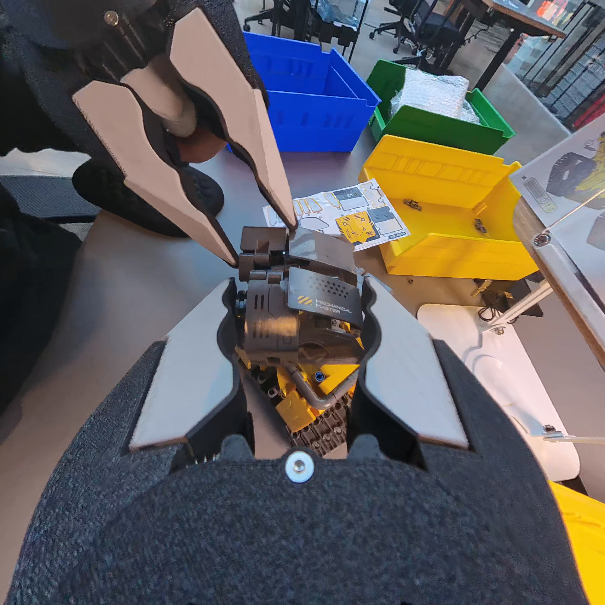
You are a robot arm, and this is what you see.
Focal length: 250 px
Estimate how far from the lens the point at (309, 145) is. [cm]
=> roughly 49.6 cm
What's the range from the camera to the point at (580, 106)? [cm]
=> roughly 345.9 cm
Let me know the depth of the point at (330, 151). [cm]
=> roughly 53.0 cm
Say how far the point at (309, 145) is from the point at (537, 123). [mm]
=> roughly 4607 mm
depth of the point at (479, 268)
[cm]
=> roughly 39.9 cm
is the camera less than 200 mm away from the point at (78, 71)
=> yes
